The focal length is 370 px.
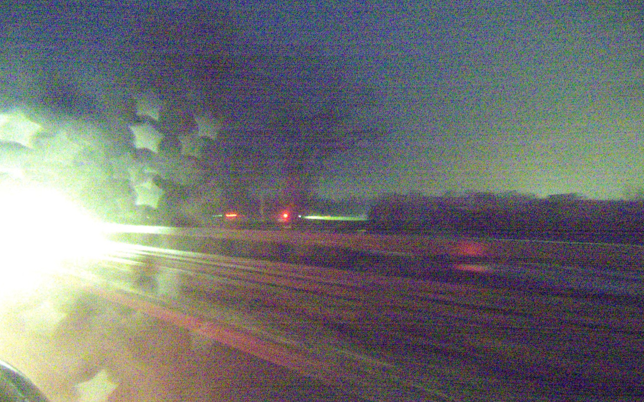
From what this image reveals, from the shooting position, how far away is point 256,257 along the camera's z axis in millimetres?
21003

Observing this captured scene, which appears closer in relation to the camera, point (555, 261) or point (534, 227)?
point (555, 261)

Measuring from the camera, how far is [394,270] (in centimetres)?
1759

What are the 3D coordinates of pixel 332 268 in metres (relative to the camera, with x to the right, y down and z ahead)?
(0.51, 3.20, 18.01)

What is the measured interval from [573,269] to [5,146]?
1466 inches

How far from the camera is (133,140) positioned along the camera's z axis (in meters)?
15.0

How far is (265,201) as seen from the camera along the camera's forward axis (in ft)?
261

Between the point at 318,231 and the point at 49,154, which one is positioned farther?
the point at 49,154

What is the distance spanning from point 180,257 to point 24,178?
18.5 metres

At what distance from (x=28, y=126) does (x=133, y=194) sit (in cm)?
1084

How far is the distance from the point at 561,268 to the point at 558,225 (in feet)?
210

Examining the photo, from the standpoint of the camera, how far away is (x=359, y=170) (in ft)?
58.3

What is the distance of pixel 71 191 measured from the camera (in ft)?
80.1

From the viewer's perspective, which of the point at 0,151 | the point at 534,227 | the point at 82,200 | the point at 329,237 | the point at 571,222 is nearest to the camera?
the point at 329,237

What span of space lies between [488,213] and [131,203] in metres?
71.9

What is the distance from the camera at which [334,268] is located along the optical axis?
18027mm

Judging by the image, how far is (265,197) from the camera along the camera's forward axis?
77.1 meters

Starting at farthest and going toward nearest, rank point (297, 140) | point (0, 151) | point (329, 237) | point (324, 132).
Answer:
point (0, 151) > point (297, 140) > point (324, 132) > point (329, 237)

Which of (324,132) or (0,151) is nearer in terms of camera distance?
(324,132)

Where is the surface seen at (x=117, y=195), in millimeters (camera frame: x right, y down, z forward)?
(-17255, -449, 30709)

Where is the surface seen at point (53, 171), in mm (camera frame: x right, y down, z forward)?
(-22703, -2470, 30807)

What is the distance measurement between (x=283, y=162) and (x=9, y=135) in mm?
25075

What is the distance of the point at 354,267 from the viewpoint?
720 inches
